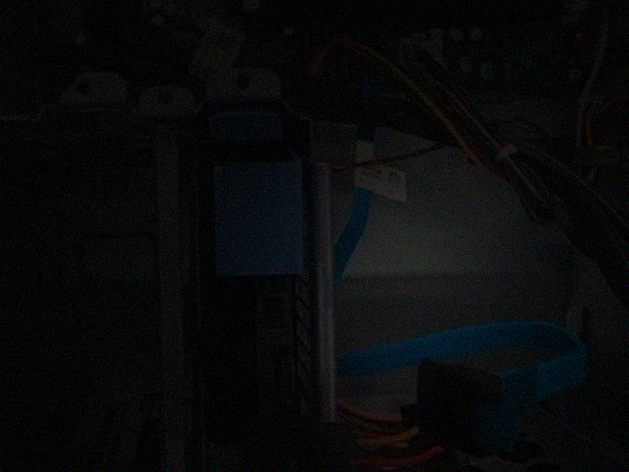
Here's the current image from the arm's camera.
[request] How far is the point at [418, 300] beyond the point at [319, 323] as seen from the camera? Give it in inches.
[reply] ~6.4 in
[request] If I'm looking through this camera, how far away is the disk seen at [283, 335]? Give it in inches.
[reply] ~6.7 in
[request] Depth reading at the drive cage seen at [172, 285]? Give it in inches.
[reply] ~6.4 in
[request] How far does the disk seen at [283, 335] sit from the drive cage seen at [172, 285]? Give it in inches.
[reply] ~1.2 in
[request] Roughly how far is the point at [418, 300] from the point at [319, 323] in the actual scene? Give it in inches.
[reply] ~6.7 in
